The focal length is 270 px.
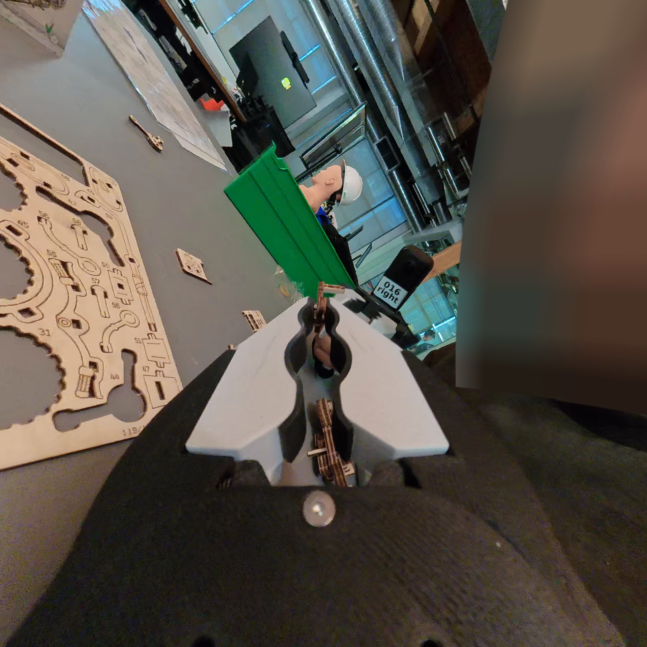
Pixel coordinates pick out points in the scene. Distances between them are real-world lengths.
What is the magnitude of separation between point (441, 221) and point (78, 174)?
210.19 inches

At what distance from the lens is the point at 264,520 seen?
4.9cm

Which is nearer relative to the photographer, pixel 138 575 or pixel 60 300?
pixel 138 575

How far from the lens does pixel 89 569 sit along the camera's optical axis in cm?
4.6

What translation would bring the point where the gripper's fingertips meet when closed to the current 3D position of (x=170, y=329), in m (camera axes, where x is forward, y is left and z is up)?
(0.005, 0.089, -0.018)

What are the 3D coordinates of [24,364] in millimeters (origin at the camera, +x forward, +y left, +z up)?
(88, 97, -13)

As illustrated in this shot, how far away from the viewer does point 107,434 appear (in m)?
0.097

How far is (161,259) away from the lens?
184mm

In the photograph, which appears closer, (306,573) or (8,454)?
(306,573)

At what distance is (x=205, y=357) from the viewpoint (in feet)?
0.566

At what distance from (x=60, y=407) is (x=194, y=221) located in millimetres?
221

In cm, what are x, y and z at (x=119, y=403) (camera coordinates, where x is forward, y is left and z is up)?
(10.9, 8.2, -3.2)

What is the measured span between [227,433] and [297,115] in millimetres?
5844

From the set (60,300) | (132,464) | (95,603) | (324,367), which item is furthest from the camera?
(324,367)

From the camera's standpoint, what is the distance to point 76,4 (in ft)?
0.617

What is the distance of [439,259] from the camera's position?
280.3cm

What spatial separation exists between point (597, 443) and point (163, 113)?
0.543 m

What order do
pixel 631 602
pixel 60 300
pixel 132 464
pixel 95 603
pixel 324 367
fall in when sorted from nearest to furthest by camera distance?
pixel 95 603, pixel 132 464, pixel 60 300, pixel 631 602, pixel 324 367

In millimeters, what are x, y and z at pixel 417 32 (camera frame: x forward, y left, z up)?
(3603, -1246, 3863)

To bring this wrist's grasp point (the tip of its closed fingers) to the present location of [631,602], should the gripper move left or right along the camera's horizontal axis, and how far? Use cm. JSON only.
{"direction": "right", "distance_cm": 18.3}

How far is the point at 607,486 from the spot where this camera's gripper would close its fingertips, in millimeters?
209

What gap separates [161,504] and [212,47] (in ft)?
22.087

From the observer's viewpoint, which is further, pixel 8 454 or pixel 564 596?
pixel 8 454

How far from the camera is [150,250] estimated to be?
17.8 centimetres

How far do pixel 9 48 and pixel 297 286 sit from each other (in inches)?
13.62

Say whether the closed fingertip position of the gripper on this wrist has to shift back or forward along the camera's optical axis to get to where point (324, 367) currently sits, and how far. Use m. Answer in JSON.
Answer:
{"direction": "forward", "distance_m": 0.205}

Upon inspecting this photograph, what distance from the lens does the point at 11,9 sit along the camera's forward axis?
166 millimetres
